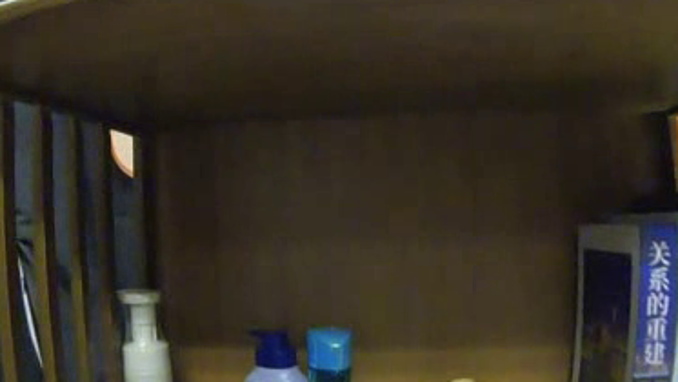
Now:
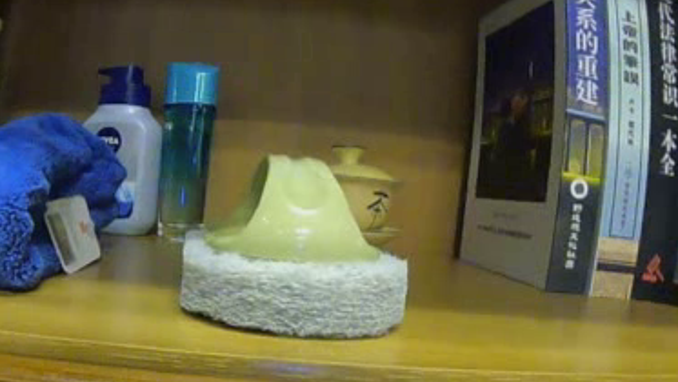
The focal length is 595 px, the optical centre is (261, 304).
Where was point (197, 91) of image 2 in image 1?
[334, 359]
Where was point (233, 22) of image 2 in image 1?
[355, 240]
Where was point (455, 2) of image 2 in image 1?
[554, 196]
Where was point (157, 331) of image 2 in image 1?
out of view
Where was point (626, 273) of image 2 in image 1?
out of view
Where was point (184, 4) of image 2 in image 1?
[313, 236]
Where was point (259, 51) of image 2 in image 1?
[385, 277]
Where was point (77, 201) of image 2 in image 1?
out of view
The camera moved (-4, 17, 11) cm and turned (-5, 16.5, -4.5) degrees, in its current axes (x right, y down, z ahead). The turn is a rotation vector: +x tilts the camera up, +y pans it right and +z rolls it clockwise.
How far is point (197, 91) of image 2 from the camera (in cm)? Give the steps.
Same point in image 1: (334, 359)
Lens distortion: too large to triangulate
Depth by eye ≈ 38.5 cm
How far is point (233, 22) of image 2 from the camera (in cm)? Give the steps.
Same point in image 1: (355, 240)
Lens distortion: too large to triangulate
Depth by eye ≈ 46.0 cm
